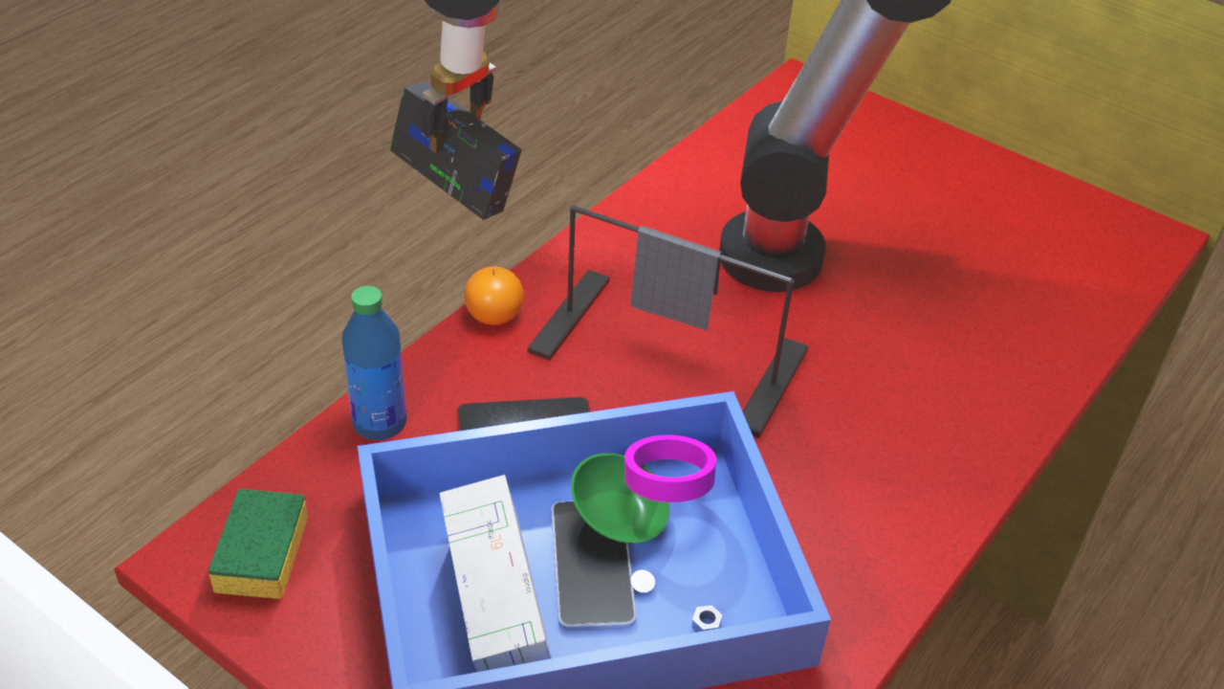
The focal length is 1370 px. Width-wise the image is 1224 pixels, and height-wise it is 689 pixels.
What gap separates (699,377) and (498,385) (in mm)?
232

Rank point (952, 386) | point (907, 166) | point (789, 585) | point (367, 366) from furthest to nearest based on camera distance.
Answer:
1. point (907, 166)
2. point (952, 386)
3. point (367, 366)
4. point (789, 585)

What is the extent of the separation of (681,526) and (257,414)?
1.513 meters

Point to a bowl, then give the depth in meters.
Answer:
(615,500), 1.424 meters

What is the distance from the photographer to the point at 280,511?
1374 millimetres

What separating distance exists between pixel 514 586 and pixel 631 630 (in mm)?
136

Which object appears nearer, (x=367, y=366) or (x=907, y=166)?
(x=367, y=366)

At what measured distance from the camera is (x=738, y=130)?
195.9 centimetres

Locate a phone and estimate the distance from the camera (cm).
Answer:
[590,574], 136.5 cm

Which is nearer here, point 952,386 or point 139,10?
point 952,386

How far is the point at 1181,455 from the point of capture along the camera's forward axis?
2.754m

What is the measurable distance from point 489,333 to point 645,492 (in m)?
0.352

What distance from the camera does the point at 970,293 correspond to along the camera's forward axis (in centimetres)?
172.2

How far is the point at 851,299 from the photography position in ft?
5.590

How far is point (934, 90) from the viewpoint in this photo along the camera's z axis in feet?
6.494

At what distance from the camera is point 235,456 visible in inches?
103.96

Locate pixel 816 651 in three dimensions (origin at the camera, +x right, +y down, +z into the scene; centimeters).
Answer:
(19.3, 28.9, 129.3)

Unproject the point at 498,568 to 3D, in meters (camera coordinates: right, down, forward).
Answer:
(-0.106, 0.210, 1.283)

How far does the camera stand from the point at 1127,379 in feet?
6.692
